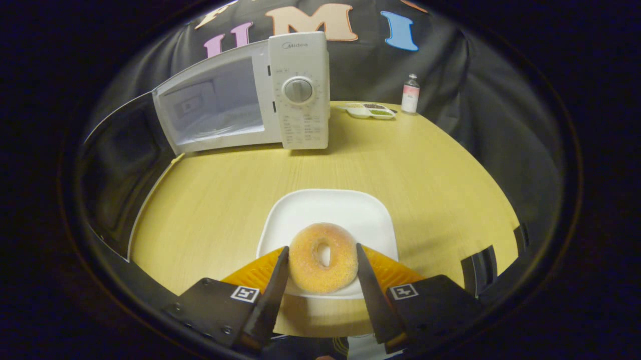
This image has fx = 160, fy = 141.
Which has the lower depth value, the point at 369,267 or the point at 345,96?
the point at 369,267
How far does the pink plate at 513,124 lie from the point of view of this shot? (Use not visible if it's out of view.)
not visible
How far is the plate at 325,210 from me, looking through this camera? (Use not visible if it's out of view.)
around 19.4 cm
